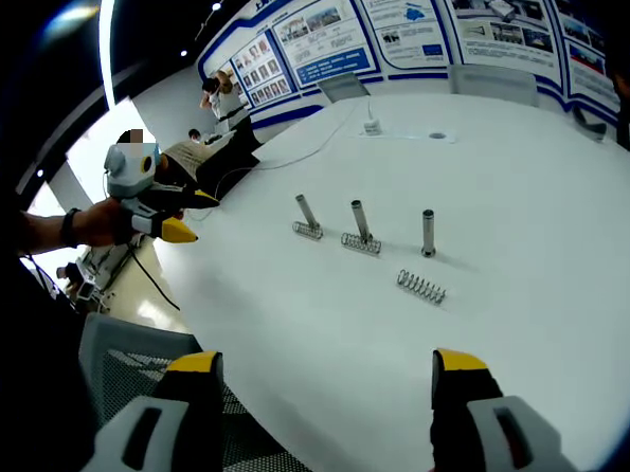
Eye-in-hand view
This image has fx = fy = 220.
[request] Which of the spot at pixel (199, 272) or the spot at pixel (257, 110) is the shorter distance from the camera?
[reply] The spot at pixel (199, 272) is closer.
[request] How far back from the spot at pixel (211, 347) is the spot at pixel (420, 70) along the optical axis, in cm?
[reply] About 122.8 centimeters.
[request] Of the spot at pixel (468, 315) and the spot at pixel (474, 231), which sits deeper in the scene?
[reply] Farther: the spot at pixel (474, 231)
[request] The spot at pixel (414, 186) from the spot at pixel (257, 110), distance, in cm?
[reply] Around 379.1 centimeters, point to point.
